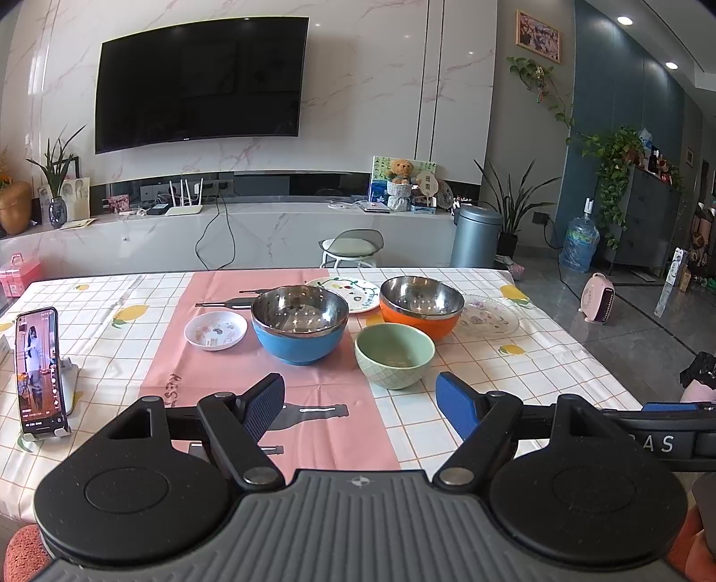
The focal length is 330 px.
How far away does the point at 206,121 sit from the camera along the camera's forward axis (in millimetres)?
1387

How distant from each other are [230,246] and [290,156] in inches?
22.78

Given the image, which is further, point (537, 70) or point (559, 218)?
point (559, 218)

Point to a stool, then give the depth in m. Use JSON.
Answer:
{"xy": [351, 245], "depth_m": 1.406}

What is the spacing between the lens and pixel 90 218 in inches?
57.51

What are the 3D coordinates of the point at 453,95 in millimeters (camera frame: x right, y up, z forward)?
(557, 1198, 1643)

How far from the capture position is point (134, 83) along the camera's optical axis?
117.1cm

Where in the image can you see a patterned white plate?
(348,294)

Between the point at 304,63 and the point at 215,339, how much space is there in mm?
1624

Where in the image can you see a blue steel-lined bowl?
(298, 329)

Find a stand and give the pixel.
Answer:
(69,384)

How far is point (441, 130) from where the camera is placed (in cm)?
173.4

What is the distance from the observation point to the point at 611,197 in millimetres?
1959

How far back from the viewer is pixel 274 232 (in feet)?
5.200

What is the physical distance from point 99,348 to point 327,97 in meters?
1.641

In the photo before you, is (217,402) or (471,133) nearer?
(217,402)

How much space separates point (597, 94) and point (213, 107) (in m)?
2.665

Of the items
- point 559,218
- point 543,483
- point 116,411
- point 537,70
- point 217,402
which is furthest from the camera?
point 559,218

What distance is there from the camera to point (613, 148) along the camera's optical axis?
5.833 ft

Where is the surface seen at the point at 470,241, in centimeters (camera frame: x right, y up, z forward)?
(56.9, 29.6, 162.1)

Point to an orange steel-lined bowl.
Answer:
(420, 309)

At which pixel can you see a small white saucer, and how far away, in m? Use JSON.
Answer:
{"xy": [216, 331], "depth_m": 0.460}

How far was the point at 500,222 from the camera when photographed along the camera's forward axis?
1559mm
